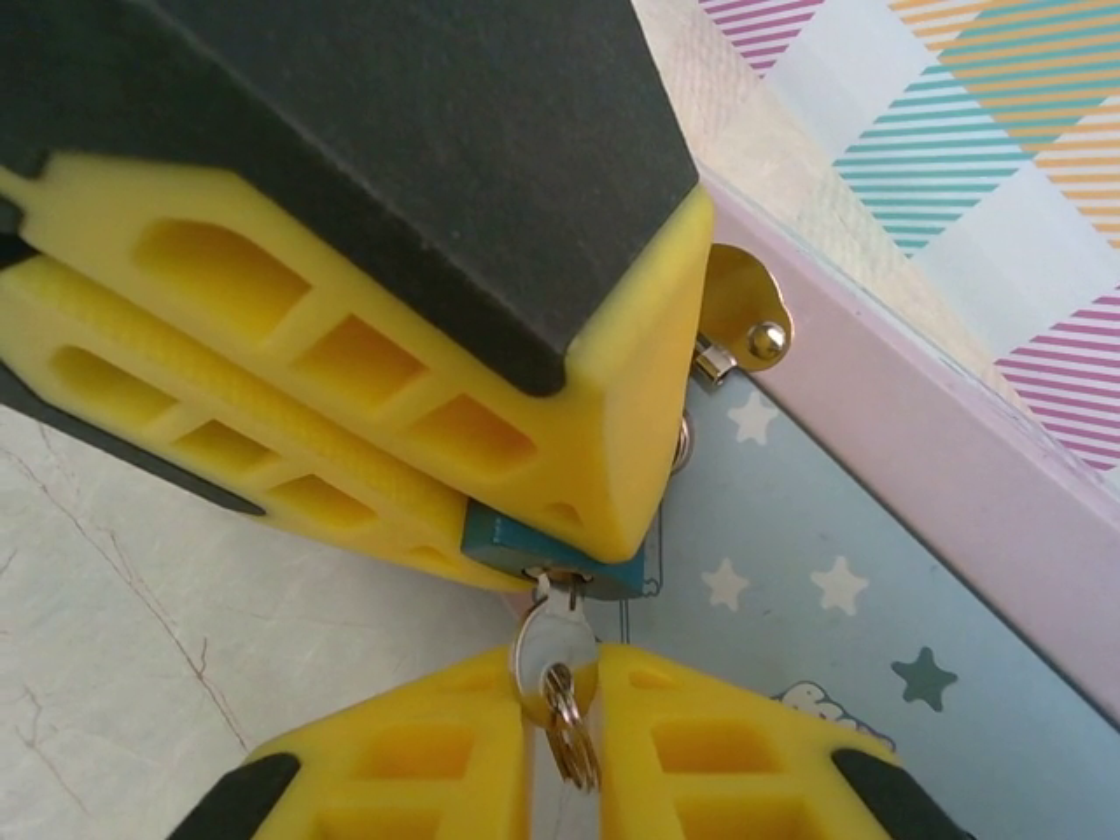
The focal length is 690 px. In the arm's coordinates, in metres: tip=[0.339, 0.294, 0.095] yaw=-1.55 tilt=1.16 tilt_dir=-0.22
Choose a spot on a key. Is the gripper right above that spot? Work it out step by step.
Key: pixel (550, 634)
Spot straight below the gripper: (382, 778)
Error right in the image: about -0.009 m (measured in the arm's xy plane; from this camera angle, the point appears right of the landing spot)
Error up in the image: about 0.001 m
Image right, in the arm's axes = (cos(yaw), sin(yaw)) = (cos(-1.55), sin(-1.55)) = (0.021, -1.000)
Image up, in the arm's axes = (-sin(yaw), cos(yaw)) = (1.000, 0.021)
Move = error right * image right + error up * image up = -0.009 * (0.021, -1.000) + 0.001 * (1.000, 0.021) = (0.001, 0.009) m
New position = tip + move = (0.339, 0.294) + (0.001, 0.009) = (0.340, 0.303) m
Length of the move = sqrt(0.001^2 + 0.009^2) = 0.009 m
Lined up (within 0.02 m)? 0.009 < 0.02, so yes
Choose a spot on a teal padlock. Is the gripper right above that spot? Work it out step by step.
Teal padlock: pixel (548, 557)
Spot straight below the gripper: (382, 778)
Error right in the image: about -0.014 m (measured in the arm's xy plane; from this camera angle, the point appears right of the landing spot)
Error up in the image: about 0.006 m
Image right, in the arm's axes = (cos(yaw), sin(yaw)) = (cos(-1.55), sin(-1.55)) = (0.021, -1.000)
Image up, in the arm's axes = (-sin(yaw), cos(yaw)) = (1.000, 0.021)
Move = error right * image right + error up * image up = -0.014 * (0.021, -1.000) + 0.006 * (1.000, 0.021) = (0.006, 0.014) m
New position = tip + move = (0.339, 0.294) + (0.006, 0.014) = (0.345, 0.308) m
Length of the move = sqrt(0.006^2 + 0.014^2) = 0.015 m
Lined up (within 0.02 m)? 0.015 < 0.02, so yes
